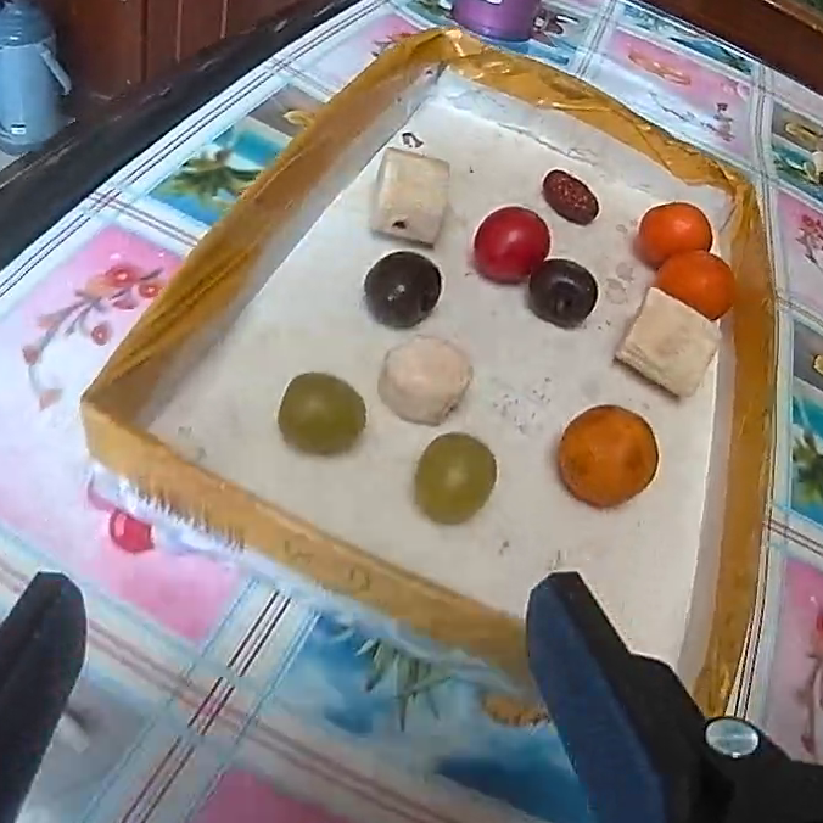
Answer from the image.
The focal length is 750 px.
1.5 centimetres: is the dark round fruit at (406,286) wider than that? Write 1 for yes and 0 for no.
1
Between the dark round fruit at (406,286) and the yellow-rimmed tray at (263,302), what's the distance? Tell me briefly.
Approximately 5.1 centimetres.
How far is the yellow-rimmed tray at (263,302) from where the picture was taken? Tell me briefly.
It's roughly 26.6 centimetres from the lens.
